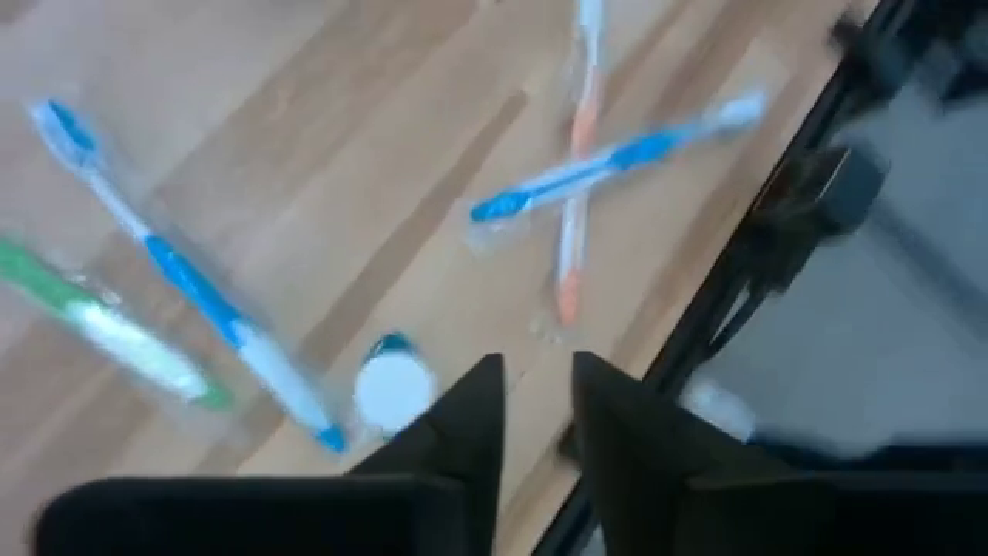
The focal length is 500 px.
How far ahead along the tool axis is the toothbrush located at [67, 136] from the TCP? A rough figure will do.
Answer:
Close to 4 in.
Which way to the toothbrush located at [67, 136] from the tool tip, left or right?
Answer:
left
